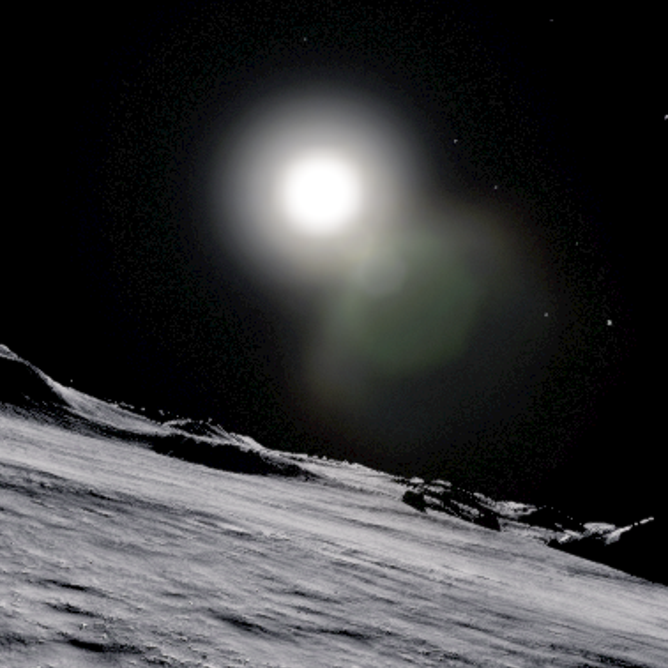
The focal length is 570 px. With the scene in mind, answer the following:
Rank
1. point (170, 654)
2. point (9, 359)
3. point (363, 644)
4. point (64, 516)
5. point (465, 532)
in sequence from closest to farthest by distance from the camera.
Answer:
1. point (170, 654)
2. point (363, 644)
3. point (64, 516)
4. point (465, 532)
5. point (9, 359)

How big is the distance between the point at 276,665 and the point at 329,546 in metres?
12.2

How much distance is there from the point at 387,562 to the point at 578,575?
19.9 meters

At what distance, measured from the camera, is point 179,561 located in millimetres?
11765

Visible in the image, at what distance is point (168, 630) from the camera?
7682 mm

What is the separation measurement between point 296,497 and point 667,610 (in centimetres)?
2294

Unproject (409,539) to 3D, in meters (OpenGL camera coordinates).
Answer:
(3.81, -9.88, -29.23)

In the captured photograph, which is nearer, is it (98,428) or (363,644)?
(363,644)

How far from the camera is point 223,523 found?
18.6m

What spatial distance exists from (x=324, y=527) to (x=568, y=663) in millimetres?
14885

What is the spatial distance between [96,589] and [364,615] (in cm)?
474

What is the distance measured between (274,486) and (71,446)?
16616mm

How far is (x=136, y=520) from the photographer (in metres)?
15.3

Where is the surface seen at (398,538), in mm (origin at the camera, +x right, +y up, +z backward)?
(3237, -9624, -28751)

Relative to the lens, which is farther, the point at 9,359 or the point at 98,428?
the point at 9,359

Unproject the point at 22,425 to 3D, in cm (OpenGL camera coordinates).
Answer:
(-2368, -662, -4625)

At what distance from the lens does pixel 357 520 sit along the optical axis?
111 ft

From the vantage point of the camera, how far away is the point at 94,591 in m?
8.54

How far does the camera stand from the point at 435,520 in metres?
51.4

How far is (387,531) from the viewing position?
31.5 metres

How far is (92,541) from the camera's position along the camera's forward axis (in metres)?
11.6

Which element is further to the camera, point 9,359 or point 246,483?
point 9,359

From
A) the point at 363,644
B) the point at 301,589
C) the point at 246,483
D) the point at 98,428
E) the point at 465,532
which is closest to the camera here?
the point at 363,644
